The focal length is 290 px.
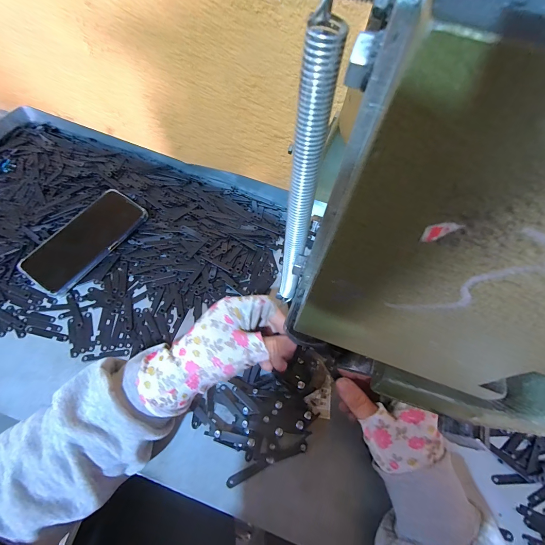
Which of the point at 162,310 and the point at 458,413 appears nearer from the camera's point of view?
the point at 458,413

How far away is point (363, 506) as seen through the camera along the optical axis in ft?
0.96

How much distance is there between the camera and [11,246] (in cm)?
39.9

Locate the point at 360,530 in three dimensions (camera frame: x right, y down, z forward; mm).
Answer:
(87, 253, 284)

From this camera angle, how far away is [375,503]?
0.29m

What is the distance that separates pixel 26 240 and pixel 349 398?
46.7 centimetres

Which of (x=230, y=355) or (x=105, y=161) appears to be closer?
(x=230, y=355)

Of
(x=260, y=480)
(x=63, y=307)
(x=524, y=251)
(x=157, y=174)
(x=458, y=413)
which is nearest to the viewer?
(x=524, y=251)

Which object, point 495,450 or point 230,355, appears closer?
point 230,355

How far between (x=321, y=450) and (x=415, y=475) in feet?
0.36

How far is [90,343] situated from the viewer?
350 mm

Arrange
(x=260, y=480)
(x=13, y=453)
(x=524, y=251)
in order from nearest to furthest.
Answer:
(x=524, y=251)
(x=13, y=453)
(x=260, y=480)

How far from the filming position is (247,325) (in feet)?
0.94

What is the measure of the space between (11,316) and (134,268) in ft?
0.50

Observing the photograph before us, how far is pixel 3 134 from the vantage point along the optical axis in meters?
0.49

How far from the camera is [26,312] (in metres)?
0.37

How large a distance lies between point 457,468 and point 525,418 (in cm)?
26.2

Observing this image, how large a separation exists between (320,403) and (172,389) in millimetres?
176

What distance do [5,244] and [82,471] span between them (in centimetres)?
33.3

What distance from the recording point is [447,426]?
0.525ft

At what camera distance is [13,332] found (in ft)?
1.15

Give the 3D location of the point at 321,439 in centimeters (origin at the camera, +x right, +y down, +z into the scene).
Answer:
(5.5, 18.7, 32.5)

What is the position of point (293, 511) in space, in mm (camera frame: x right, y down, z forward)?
(22, 242, 293)
